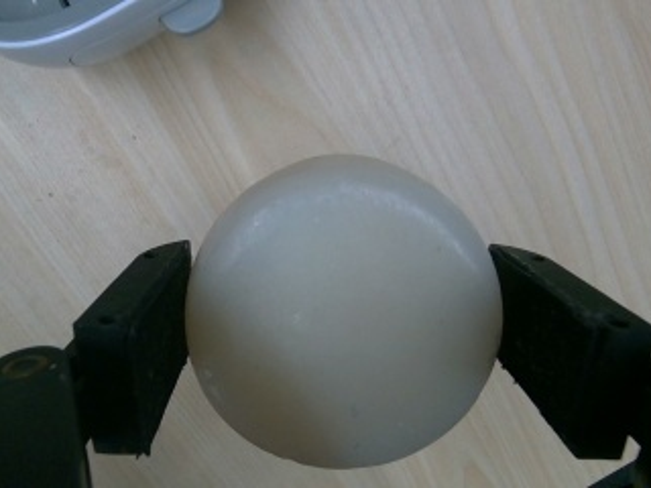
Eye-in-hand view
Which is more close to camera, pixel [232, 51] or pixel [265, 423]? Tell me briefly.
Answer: Should be pixel [265, 423].
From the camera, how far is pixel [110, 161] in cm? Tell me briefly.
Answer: Maybe 18.0 centimeters.
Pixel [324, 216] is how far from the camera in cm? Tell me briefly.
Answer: Looks like 7.5 centimeters.
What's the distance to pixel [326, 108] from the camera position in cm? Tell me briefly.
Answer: Maybe 19.2 centimeters.
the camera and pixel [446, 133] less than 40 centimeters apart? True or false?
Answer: true
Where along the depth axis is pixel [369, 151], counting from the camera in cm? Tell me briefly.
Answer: Somewhere near 20.0 centimeters.
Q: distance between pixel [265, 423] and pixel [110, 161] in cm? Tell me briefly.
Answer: I'd say 14.4 centimeters.
